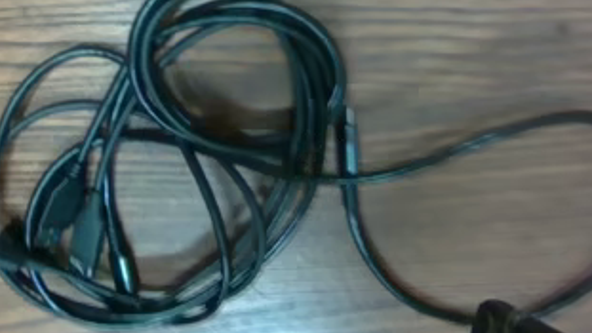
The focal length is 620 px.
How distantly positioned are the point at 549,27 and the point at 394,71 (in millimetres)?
60

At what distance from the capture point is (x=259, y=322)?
0.979ft

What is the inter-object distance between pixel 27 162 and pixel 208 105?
89 millimetres

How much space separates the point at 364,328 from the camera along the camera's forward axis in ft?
0.986

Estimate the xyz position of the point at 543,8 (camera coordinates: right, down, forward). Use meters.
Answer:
(0.094, -0.062, 0.259)

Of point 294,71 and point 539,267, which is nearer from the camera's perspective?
point 294,71

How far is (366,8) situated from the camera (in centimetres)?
25.5

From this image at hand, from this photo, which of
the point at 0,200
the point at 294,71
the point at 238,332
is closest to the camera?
the point at 294,71

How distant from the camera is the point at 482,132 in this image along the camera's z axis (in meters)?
0.273

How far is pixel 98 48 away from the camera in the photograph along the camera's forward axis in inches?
9.96

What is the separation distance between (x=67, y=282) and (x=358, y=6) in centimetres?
18.3

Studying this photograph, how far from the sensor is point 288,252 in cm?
28.8

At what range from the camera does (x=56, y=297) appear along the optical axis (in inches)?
10.91

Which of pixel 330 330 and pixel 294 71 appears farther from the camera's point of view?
pixel 330 330

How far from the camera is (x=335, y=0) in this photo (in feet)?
0.831

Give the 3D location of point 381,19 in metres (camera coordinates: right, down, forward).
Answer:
(0.034, -0.060, 0.257)

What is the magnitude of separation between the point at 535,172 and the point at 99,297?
197 millimetres

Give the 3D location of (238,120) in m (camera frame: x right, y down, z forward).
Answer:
(-0.025, -0.020, 0.267)

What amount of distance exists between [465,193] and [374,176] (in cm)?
3.9

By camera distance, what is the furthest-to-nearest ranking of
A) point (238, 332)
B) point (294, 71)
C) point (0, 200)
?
point (238, 332)
point (0, 200)
point (294, 71)

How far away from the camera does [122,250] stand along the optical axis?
279mm
